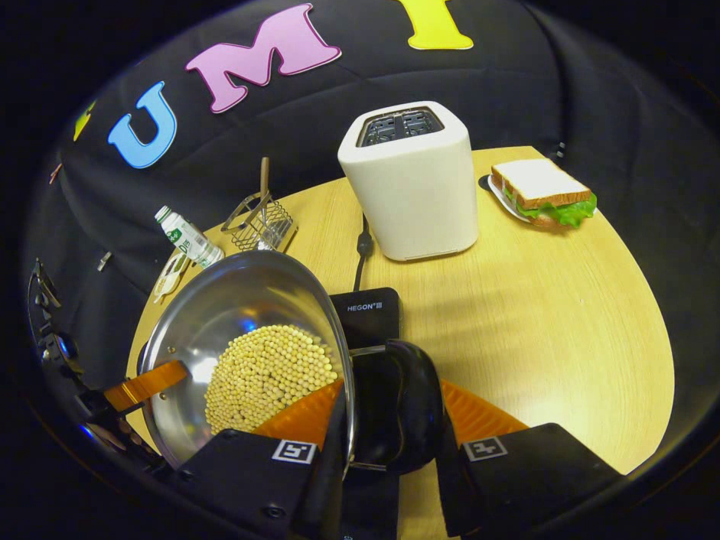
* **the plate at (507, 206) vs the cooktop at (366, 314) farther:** the plate
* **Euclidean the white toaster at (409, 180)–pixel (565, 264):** 20.5 centimetres
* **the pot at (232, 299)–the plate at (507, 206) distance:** 35.6 centimetres
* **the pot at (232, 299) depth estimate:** 22.1 centimetres
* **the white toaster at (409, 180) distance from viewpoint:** 19.6 centimetres
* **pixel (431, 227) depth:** 24.1 centimetres
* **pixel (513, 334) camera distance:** 19.2 centimetres
